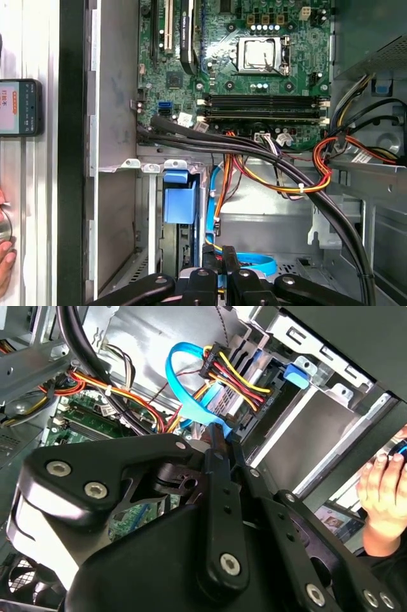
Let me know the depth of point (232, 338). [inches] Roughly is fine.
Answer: 11 in
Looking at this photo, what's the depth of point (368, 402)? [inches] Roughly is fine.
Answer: 7 in
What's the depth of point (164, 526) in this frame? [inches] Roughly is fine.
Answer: 3 in
